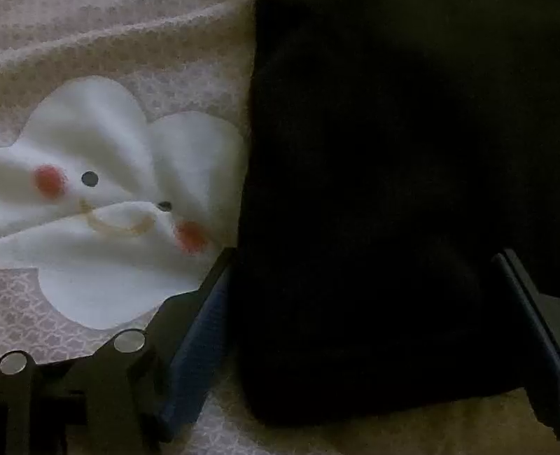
Question: what is distance of pixel <129, 15> to the camera
No need to be exact.
Answer: roughly 5 in

Question: please estimate depth for pixel <32, 141>
No need to be exact.
Answer: roughly 5 in

Question: depth from camera for pixel <187, 358>
No need to be exact.
Answer: roughly 3 in

Question: How far is pixel <194, 40> from me, looking through this camera? No need to be exact.
Answer: roughly 5 in

